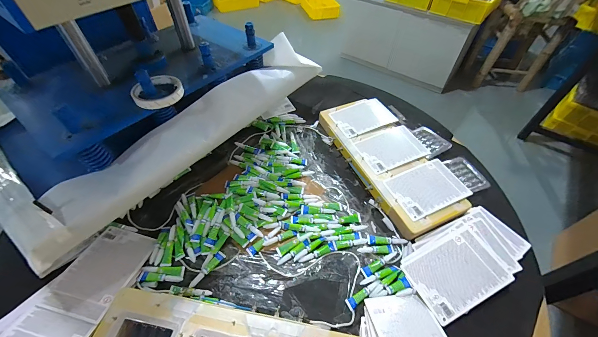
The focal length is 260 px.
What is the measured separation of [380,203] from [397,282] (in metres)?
0.176

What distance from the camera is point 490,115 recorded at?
204.2cm

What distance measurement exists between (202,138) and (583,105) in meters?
2.410

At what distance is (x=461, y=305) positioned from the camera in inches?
18.29

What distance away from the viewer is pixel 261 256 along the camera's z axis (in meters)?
0.533

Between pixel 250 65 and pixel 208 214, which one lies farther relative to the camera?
pixel 250 65

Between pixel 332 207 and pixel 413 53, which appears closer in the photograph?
pixel 332 207

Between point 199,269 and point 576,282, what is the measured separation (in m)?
0.880

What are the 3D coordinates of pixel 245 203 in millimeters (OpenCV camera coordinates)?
(-120, 79, 582)

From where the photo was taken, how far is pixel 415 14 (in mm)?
1982

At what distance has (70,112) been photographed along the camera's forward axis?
0.433 metres

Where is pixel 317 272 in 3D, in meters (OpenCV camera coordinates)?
(0.037, 0.208, 0.518)

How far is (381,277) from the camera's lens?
50.4 cm

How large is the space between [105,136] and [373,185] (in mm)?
539

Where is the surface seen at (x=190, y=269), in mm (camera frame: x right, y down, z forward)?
(-215, 200, 514)

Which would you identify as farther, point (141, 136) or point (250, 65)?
point (250, 65)

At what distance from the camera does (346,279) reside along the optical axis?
50.9cm

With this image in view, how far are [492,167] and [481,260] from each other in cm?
180.0

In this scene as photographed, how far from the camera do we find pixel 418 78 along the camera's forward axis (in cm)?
225.9

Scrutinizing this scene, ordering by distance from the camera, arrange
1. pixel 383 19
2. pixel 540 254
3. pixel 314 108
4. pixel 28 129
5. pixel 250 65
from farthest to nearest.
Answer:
pixel 383 19 → pixel 540 254 → pixel 314 108 → pixel 250 65 → pixel 28 129

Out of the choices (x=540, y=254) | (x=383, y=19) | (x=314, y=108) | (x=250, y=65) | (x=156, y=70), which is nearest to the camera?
(x=156, y=70)

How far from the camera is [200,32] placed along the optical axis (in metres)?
0.693

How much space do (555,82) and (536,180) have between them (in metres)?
0.835
